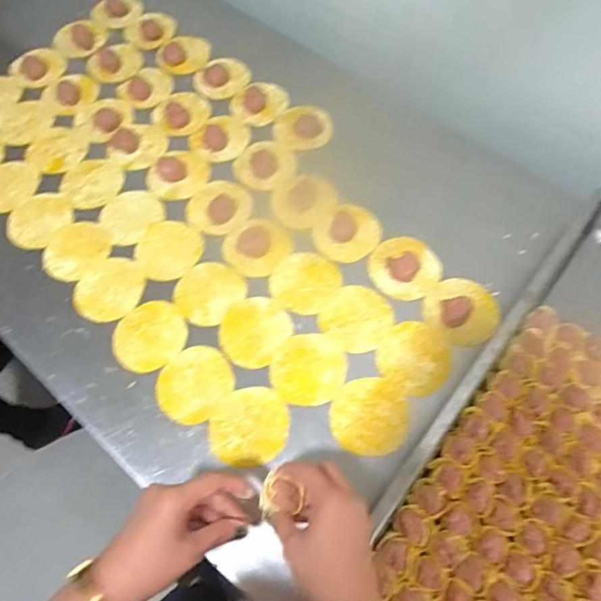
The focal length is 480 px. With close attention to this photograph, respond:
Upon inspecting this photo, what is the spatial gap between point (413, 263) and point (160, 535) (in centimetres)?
39.5

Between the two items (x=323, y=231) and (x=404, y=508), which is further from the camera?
(x=323, y=231)

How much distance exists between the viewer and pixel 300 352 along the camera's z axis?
542 millimetres

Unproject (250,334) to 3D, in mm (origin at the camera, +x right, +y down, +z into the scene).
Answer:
(-58, 39, 552)

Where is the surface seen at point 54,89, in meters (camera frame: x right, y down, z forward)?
(-0.366, -0.314, 0.714)

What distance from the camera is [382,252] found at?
1.932 feet

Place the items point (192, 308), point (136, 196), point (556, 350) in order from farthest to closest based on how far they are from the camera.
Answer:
1. point (136, 196)
2. point (192, 308)
3. point (556, 350)

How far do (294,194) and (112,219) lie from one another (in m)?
0.24

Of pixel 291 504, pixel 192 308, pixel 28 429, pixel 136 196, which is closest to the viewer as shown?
pixel 291 504

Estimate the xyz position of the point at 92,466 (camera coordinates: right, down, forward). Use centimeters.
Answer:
(-54.8, 43.9, 126.6)

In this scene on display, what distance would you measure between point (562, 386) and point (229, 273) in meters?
0.39

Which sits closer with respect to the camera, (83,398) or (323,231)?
(83,398)

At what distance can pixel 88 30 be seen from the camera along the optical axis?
754 mm

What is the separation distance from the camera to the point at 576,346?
1.656 ft

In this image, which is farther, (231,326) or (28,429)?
(28,429)

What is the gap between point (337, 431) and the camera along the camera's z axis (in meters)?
0.50

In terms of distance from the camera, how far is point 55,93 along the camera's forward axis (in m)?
0.71

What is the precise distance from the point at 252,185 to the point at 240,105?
0.476 feet

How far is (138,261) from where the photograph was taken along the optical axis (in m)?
0.60

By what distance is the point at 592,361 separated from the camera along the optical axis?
1.629ft

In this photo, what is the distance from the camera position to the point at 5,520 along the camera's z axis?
1203mm

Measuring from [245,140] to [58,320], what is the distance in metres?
0.34

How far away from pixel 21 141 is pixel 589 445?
79.5 centimetres
